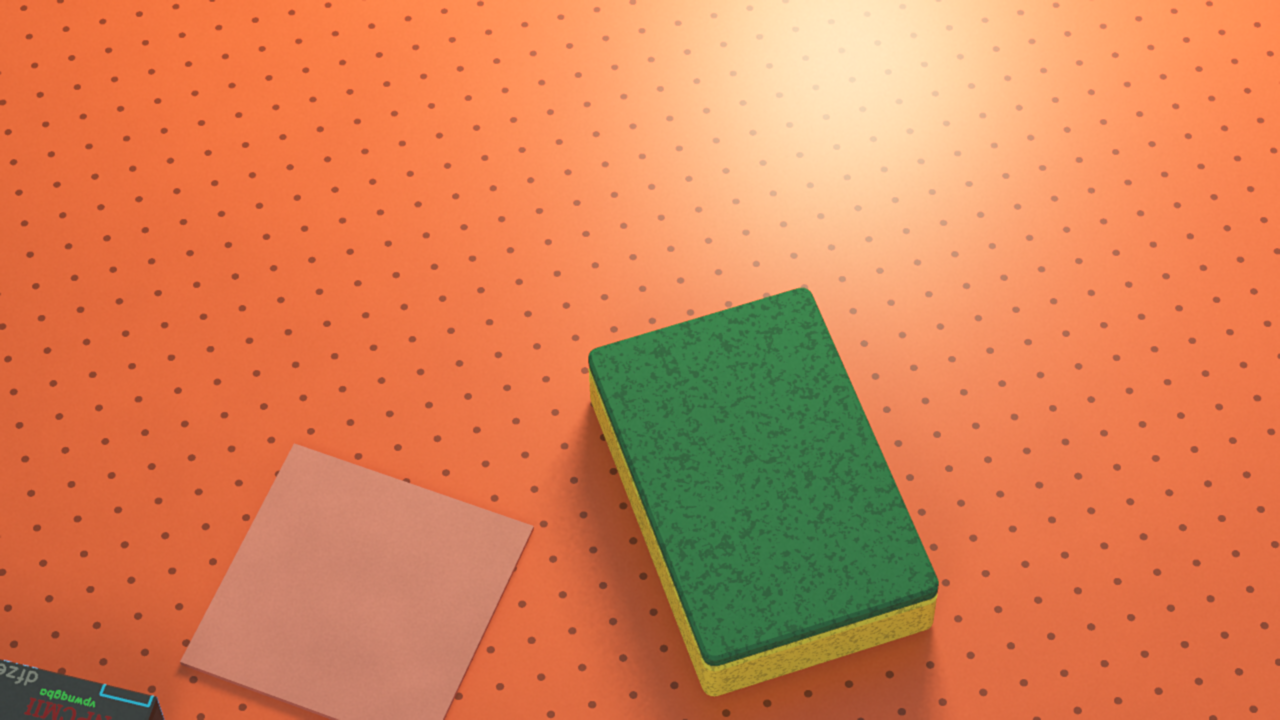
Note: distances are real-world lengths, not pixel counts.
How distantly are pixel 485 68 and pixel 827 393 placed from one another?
0.179 m

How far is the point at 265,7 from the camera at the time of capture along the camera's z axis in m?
1.047

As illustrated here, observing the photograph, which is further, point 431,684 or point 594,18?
point 594,18

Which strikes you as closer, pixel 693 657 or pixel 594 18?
pixel 693 657

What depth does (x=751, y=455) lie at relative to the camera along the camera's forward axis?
3.034ft

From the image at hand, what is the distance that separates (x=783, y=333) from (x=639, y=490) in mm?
69

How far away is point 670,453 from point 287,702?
0.133 meters

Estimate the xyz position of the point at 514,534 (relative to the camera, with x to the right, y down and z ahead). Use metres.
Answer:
(-0.037, 0.052, 0.940)

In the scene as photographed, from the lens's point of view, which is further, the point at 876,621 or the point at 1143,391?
the point at 1143,391

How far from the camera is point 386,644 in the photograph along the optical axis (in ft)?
3.022

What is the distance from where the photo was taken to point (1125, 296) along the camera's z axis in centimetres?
98.3

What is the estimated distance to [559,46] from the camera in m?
1.037

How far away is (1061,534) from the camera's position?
93.9cm

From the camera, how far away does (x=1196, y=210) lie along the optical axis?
3.280 feet

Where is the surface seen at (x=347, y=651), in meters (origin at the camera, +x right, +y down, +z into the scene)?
(-0.086, 0.085, 0.920)

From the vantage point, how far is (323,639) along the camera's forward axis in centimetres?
92.2

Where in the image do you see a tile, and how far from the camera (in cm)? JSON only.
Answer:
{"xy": [357, 593], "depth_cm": 93.0}

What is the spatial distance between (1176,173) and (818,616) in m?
0.211
